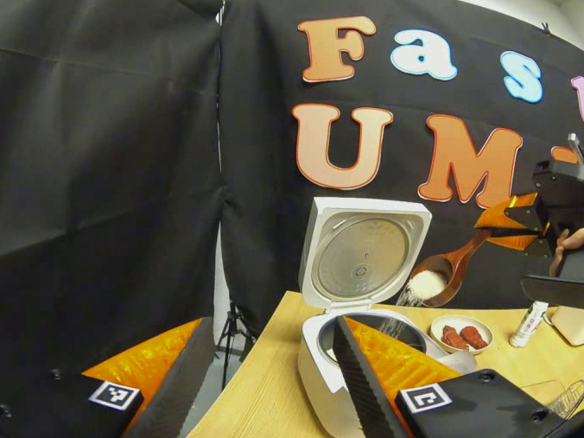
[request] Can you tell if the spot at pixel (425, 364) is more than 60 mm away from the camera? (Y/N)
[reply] Y
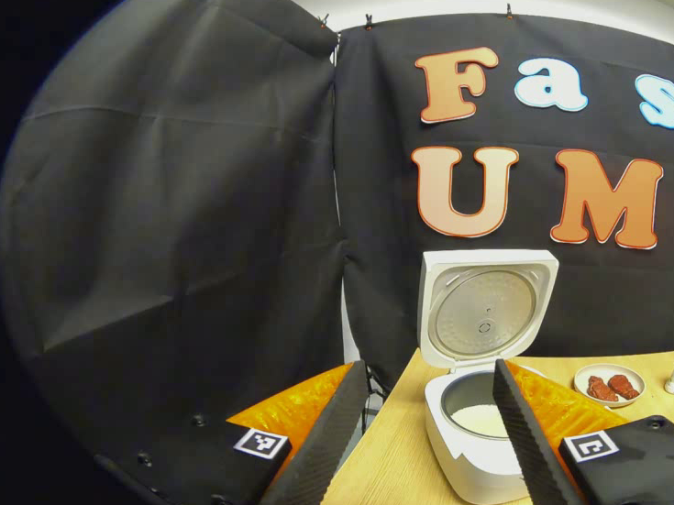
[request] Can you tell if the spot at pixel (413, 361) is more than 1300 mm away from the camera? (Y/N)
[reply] N
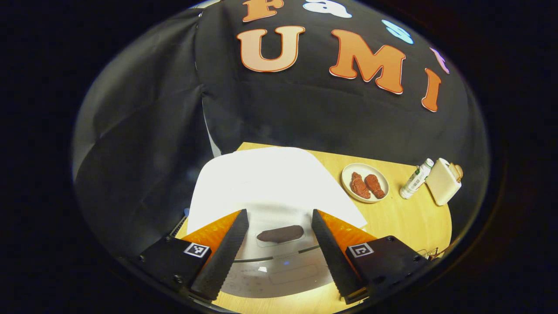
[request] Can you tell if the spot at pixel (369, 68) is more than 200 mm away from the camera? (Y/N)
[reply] Y
